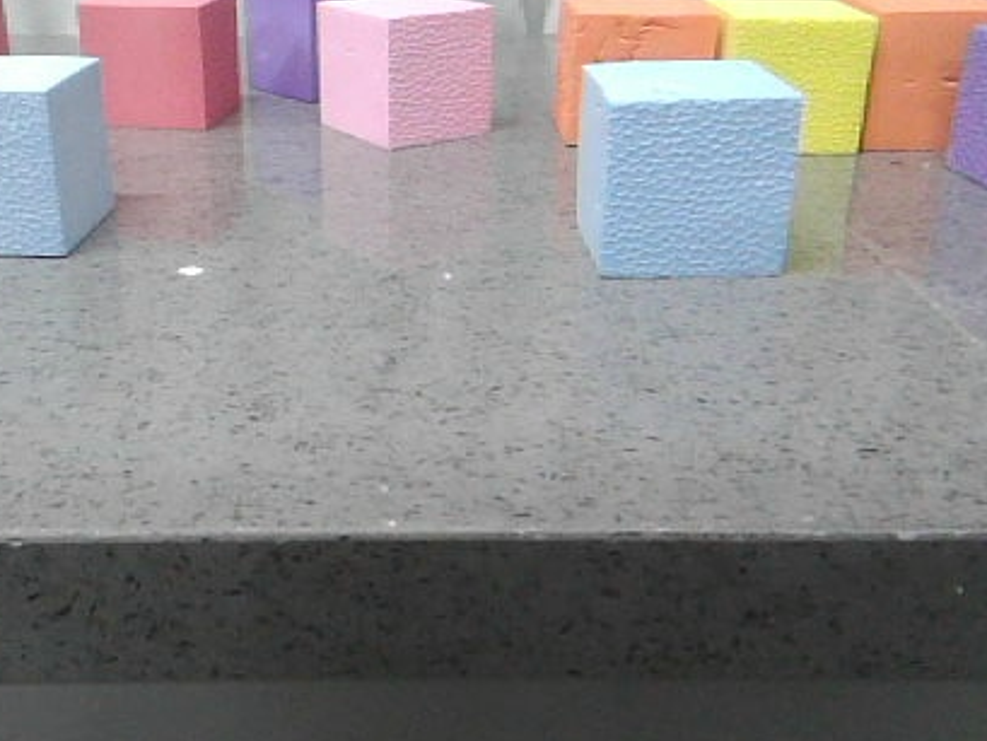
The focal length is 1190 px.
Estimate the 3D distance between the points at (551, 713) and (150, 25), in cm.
39.6
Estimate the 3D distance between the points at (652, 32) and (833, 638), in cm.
33.3
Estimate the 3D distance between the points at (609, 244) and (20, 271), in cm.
20.2
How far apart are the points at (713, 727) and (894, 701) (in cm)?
4.5
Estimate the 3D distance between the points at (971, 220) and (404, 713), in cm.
33.1
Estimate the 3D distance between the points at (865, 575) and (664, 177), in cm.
15.9
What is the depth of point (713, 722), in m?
0.299
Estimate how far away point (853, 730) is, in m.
0.299
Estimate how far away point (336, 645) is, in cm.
26.6
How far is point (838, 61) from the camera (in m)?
0.515
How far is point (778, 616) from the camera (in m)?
0.263
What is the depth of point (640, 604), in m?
0.261
